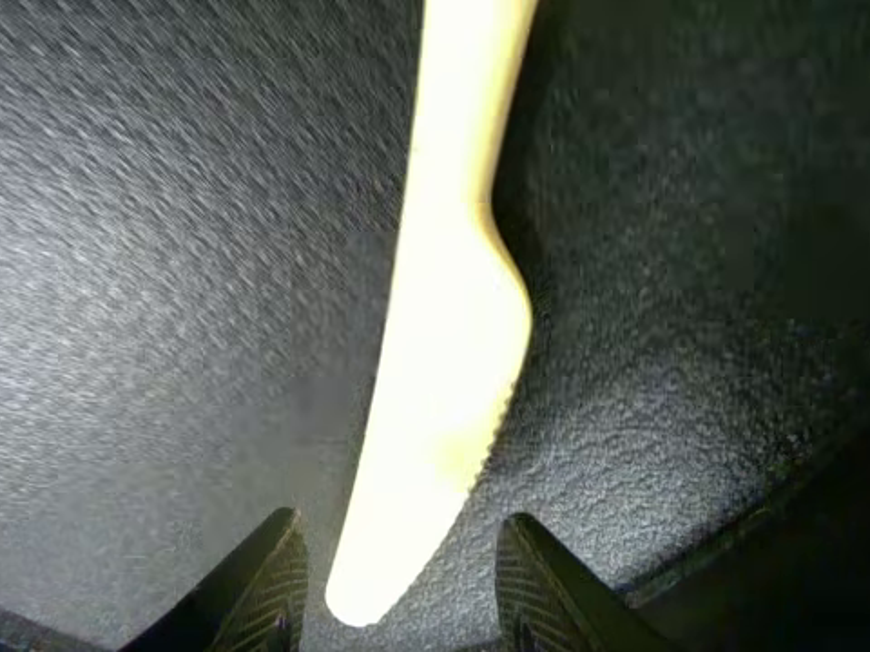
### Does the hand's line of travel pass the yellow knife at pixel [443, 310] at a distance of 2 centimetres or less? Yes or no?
no

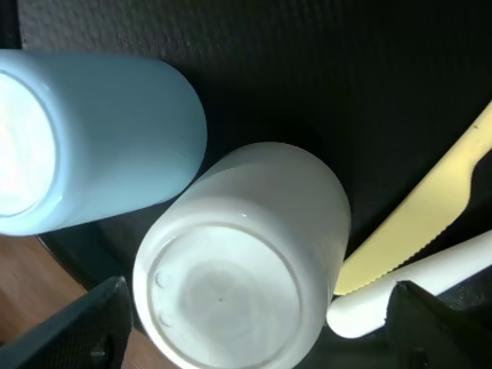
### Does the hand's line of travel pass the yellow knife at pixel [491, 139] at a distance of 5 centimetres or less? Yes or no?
no

